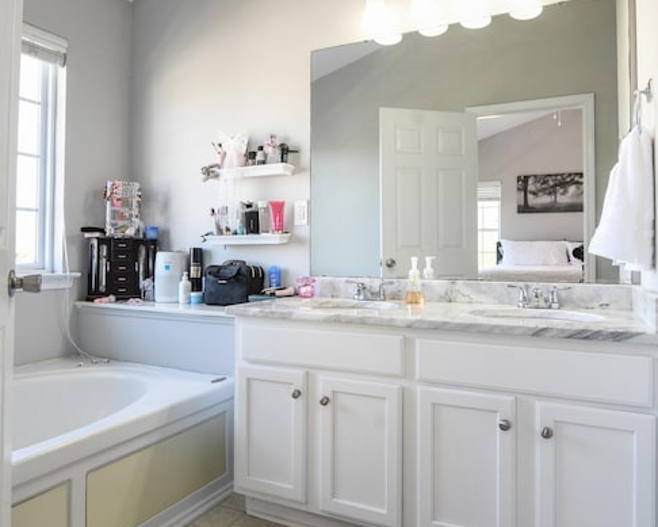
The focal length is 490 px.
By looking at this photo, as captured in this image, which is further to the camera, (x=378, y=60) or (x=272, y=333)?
(x=378, y=60)

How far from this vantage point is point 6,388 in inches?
38.5

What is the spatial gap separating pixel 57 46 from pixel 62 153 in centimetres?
55

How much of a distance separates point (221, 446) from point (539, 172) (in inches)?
69.5

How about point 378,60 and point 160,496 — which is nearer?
point 160,496

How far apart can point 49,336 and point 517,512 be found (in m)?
2.36

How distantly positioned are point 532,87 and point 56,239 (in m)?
2.46

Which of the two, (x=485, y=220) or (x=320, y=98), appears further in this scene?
(x=320, y=98)

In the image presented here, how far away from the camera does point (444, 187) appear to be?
2145mm

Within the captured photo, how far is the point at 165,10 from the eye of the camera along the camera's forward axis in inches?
114

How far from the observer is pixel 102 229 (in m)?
2.80

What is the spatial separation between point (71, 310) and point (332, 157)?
1643 millimetres

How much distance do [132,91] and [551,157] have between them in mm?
2433

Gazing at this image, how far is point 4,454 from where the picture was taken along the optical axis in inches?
38.1

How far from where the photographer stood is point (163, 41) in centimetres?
292

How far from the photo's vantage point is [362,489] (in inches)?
66.8

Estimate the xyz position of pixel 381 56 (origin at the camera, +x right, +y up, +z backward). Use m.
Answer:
(0.24, 0.97, -2.29)

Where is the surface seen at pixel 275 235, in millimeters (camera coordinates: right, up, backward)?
(-267, 143, -2476)

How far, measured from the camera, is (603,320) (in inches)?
62.2

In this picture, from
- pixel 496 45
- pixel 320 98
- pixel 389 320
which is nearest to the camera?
pixel 389 320

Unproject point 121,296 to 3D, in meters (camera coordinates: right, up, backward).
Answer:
(-1.15, -0.18, -2.77)

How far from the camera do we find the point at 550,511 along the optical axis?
1426mm

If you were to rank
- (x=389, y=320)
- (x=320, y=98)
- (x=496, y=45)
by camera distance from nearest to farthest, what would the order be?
(x=389, y=320), (x=496, y=45), (x=320, y=98)
